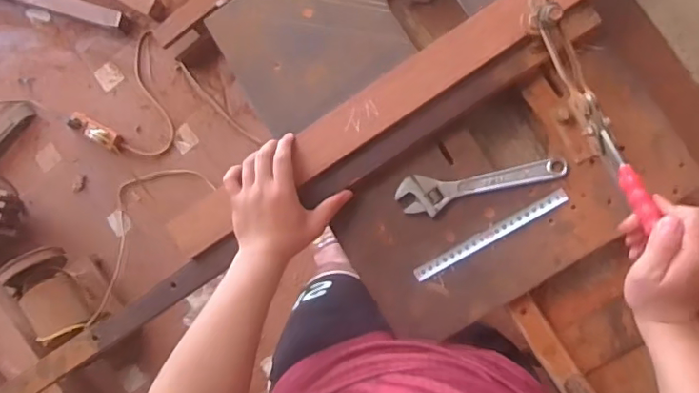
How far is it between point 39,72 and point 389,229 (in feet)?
4.96

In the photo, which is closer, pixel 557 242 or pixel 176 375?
pixel 176 375

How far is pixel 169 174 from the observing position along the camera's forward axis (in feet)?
5.43

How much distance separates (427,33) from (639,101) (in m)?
0.28

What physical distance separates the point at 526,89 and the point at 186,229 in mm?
445

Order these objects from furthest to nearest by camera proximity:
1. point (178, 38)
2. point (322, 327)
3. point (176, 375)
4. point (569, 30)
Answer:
point (178, 38), point (322, 327), point (569, 30), point (176, 375)

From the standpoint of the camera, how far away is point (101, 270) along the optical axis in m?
1.61

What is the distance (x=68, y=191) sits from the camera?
67.31 inches

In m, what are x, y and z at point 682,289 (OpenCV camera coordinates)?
(0.299, 0.084, 0.505)

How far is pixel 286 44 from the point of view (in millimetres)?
718

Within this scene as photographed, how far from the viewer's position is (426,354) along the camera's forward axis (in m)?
0.61

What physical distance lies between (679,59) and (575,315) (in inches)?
13.47

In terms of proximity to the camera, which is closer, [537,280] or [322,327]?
[537,280]

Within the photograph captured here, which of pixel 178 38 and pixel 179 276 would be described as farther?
pixel 178 38

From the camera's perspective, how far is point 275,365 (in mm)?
777

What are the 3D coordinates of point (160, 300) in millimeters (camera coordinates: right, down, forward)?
(-234, 129, 696)

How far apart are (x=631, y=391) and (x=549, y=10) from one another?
47.0 cm

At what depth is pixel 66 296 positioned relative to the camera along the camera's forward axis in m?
1.56

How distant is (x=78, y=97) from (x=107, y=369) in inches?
32.36

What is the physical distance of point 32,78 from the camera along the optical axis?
1.74 meters

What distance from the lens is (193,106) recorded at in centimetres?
167.2

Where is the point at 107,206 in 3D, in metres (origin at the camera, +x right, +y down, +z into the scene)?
(-0.741, 0.031, 1.717)

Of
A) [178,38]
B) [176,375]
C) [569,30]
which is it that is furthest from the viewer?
[178,38]
